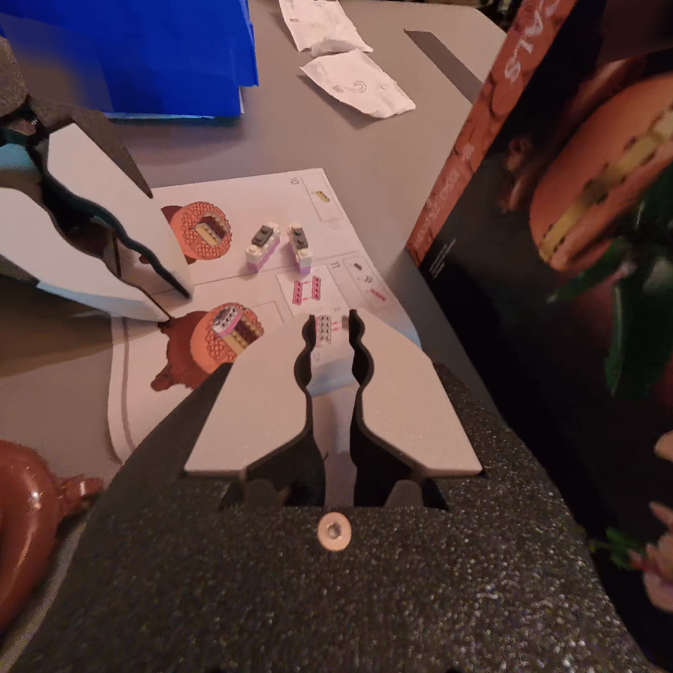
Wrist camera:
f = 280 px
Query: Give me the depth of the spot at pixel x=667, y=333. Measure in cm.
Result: 9.6 centimeters
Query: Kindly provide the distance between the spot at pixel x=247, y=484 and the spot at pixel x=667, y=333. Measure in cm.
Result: 14.0 centimeters
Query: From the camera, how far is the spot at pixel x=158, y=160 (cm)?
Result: 23.5 centimeters
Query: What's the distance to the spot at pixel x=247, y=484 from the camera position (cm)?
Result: 5.9 centimeters
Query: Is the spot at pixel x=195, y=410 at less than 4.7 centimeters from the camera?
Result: no
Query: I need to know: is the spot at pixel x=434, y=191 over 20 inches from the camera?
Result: no
